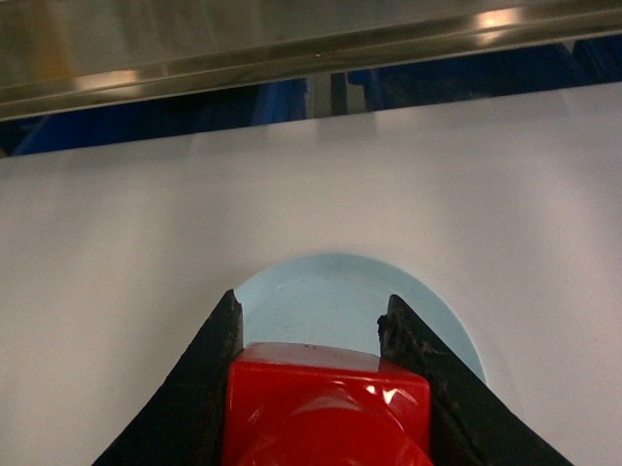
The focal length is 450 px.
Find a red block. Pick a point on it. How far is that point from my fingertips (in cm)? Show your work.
Where the fingertips would meet: pixel (308, 308), depth ~ 10.1 cm
Red block: pixel (304, 404), depth ~ 7.0 cm
Ahead = object depth - fingertip depth = 7.0 - 10.1 = -3.1 cm
Right of the fingertips ~ -0.3 cm
Down from the fingertips ~ 0.8 cm
Distance = sqrt(ahead**2 + right**2 + down**2) = sqrt((-3.1)**2 + (-0.3)**2 + 0.8**2) = 3.2 cm
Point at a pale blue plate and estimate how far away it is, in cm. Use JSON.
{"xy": [324, 299], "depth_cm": 32.0}
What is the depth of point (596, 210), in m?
0.324
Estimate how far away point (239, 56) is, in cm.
35.0
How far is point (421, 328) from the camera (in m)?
0.085
